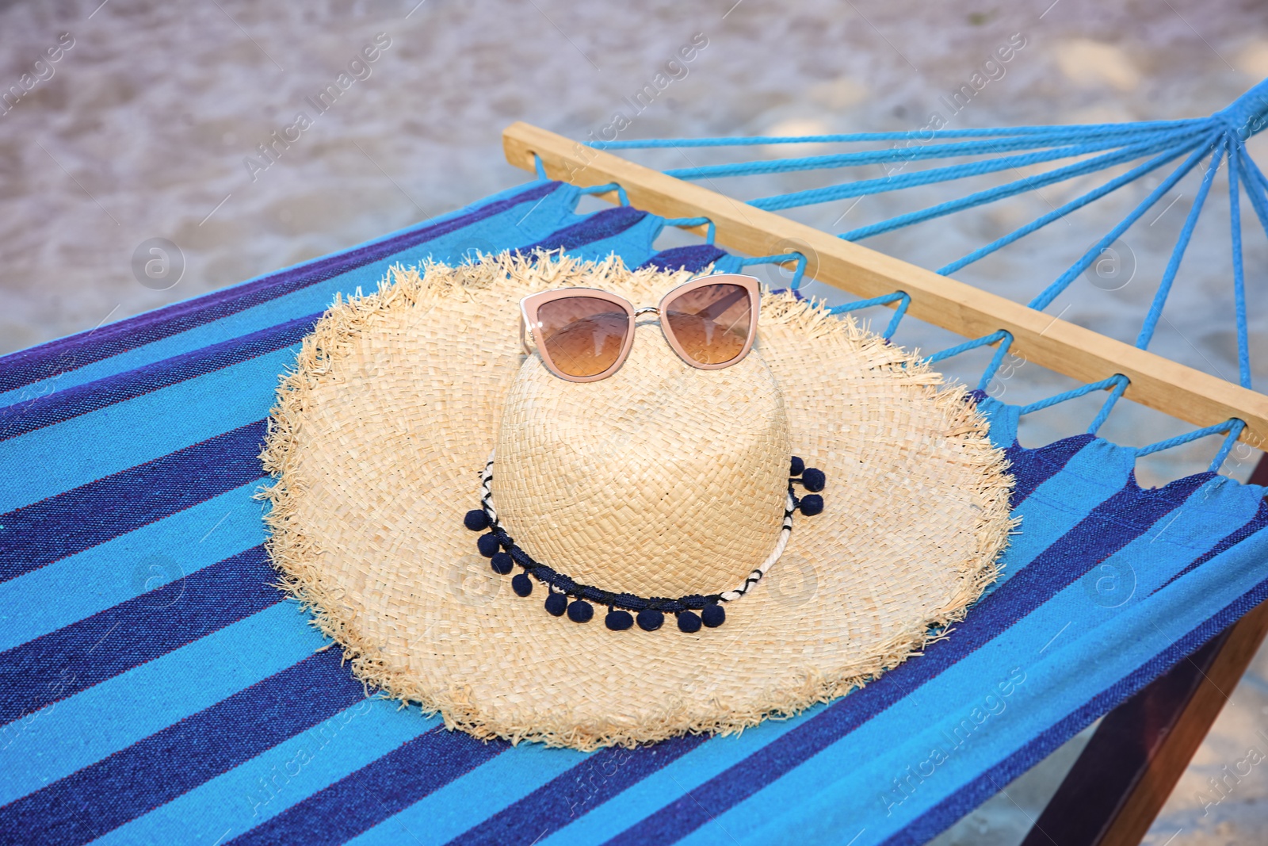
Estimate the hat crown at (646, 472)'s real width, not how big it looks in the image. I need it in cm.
17.4cm.

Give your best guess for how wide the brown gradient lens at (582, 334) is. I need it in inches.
2.0in.

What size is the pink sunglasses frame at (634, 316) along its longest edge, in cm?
14.6cm.

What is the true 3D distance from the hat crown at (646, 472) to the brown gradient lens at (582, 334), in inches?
3.9in.

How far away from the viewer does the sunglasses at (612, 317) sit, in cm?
96.1cm.

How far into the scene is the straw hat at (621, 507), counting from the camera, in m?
0.918m.

